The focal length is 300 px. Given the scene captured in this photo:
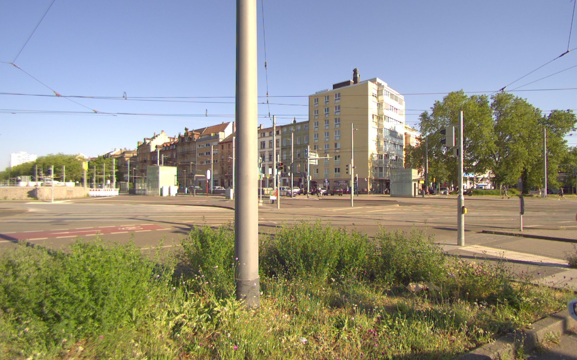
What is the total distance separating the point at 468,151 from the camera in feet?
219

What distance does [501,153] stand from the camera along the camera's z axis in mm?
59697

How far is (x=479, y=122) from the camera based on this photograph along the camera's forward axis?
5328 cm

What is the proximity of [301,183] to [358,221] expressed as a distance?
61.9 meters

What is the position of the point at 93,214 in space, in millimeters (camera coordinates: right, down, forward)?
(-9758, 1655, 15172)

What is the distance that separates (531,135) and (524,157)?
5.31 meters

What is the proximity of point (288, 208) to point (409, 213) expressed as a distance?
7.04 meters

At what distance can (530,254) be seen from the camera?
6607 millimetres

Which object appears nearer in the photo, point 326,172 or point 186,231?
point 186,231

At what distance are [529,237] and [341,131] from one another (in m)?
59.5

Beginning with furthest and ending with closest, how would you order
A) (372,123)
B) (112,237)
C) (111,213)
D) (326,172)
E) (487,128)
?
(326,172) → (372,123) → (487,128) → (111,213) → (112,237)

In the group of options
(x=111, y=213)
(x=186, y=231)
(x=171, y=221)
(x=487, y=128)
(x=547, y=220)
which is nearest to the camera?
(x=186, y=231)

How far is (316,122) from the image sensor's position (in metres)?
71.4

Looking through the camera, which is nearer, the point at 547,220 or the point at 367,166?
the point at 547,220

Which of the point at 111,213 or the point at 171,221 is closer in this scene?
the point at 171,221

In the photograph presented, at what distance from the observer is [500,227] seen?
10.1 m

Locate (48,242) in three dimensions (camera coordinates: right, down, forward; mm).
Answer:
(-6254, 1566, 7876)

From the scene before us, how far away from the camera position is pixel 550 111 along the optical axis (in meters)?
63.6

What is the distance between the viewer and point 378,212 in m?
16.5

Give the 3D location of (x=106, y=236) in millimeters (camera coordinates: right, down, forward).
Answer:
(-5281, 1571, 8788)

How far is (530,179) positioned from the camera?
2595 inches

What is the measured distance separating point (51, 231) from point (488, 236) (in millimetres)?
13442

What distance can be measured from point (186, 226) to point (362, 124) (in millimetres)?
57589
